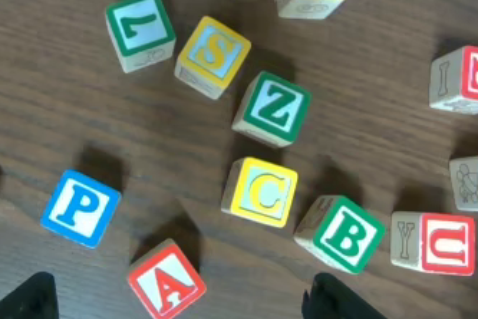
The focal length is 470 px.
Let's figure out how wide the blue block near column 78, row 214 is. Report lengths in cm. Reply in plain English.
It measures about 3.0 cm.
